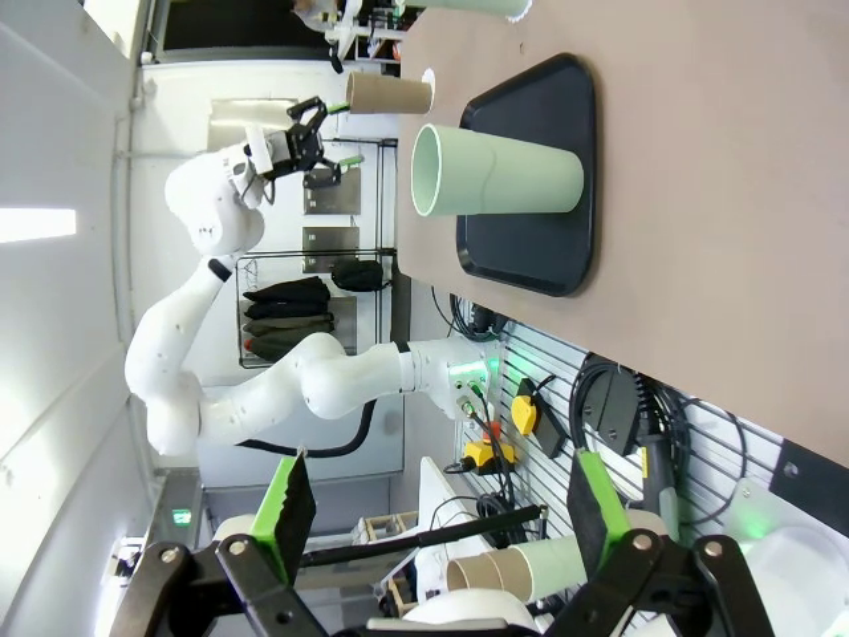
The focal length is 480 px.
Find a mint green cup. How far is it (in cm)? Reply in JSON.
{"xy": [467, 171], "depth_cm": 40.4}
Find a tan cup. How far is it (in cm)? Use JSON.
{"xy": [373, 93], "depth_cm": 81.8}
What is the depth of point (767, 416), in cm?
26.9
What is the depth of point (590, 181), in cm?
43.3
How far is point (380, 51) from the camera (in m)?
3.27
